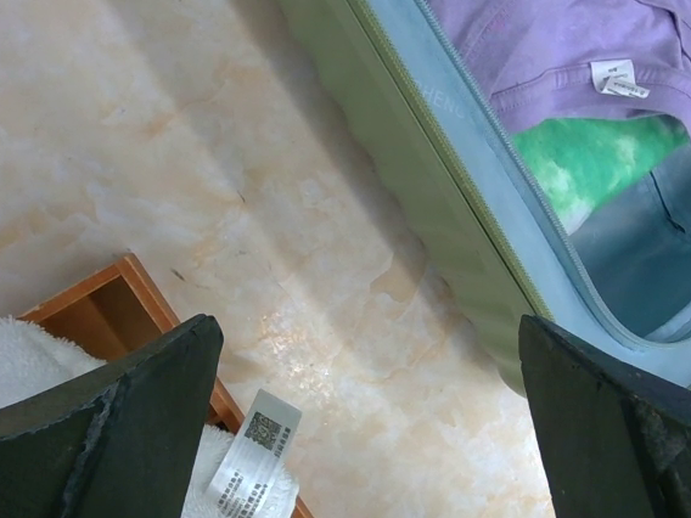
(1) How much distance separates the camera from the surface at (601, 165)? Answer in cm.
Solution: Depth: 32.6 cm.
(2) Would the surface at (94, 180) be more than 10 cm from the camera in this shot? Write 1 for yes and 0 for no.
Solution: 1
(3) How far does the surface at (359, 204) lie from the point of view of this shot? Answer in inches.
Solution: Roughly 12.8 in from the viewpoint.
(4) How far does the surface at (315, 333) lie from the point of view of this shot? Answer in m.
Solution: 0.321 m, roughly.
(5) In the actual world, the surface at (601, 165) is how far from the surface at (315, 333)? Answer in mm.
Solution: Looks like 209 mm.
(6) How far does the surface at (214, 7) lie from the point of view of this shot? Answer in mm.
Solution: About 294 mm.
